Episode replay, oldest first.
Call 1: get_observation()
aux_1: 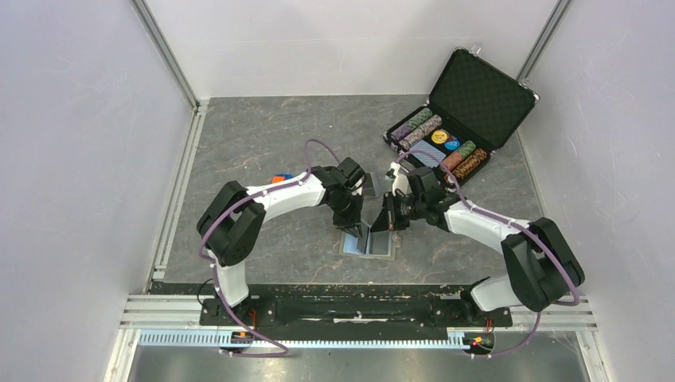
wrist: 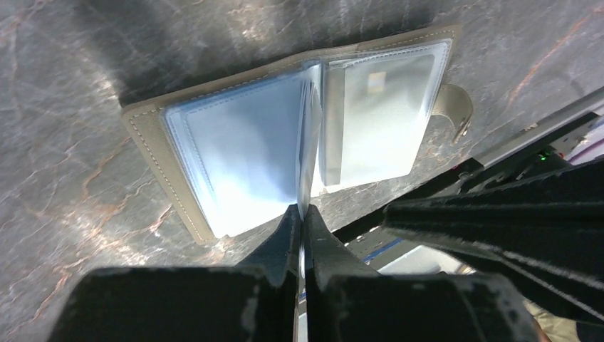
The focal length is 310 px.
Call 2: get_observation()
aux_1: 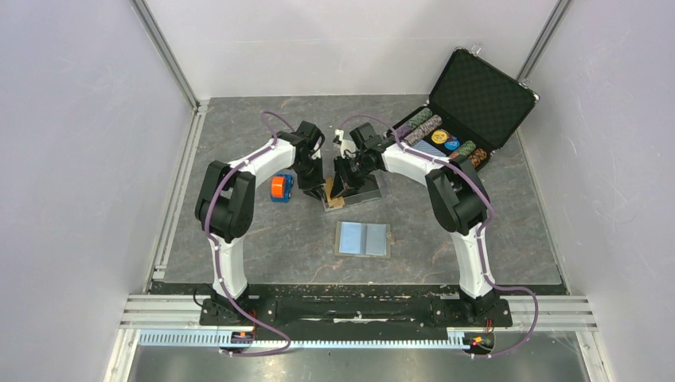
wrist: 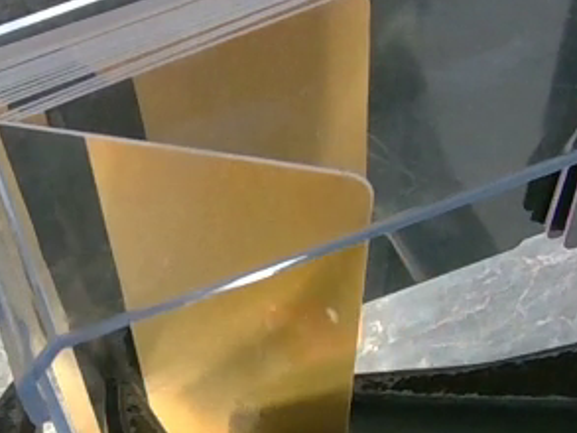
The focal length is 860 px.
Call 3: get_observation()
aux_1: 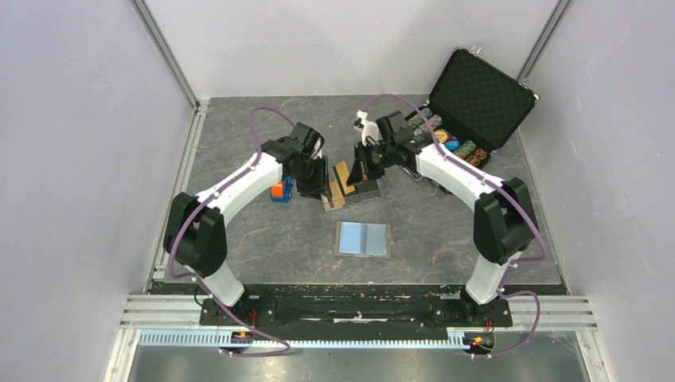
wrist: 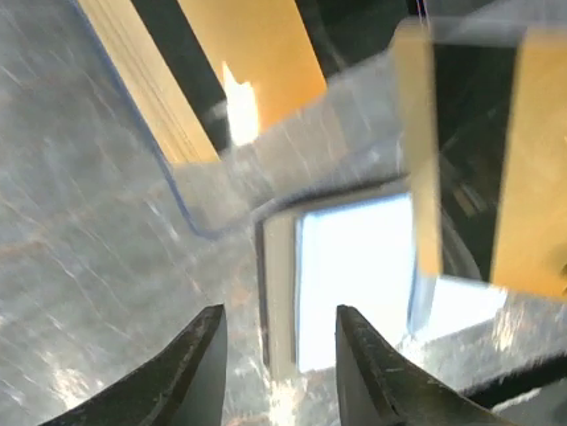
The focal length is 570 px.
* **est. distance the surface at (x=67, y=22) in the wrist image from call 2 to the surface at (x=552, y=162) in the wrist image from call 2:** 11 centimeters
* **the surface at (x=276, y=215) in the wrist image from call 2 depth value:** 13 centimeters
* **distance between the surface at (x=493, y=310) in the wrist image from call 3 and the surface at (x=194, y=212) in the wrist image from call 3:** 21 centimeters
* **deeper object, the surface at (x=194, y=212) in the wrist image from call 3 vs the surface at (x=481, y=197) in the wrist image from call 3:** the surface at (x=194, y=212) in the wrist image from call 3
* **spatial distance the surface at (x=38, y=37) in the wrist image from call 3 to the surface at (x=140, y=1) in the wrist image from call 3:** 4 centimeters
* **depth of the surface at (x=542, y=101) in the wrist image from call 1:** 29 centimeters
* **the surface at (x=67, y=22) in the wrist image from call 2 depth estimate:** 13 centimeters
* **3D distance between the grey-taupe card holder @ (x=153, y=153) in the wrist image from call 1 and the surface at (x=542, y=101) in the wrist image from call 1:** 33 centimeters
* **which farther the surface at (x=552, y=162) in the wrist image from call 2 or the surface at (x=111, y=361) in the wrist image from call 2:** the surface at (x=552, y=162) in the wrist image from call 2
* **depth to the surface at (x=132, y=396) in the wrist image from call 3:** 9 centimeters
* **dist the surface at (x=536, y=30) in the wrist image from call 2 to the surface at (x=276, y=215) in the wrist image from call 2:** 6 centimeters
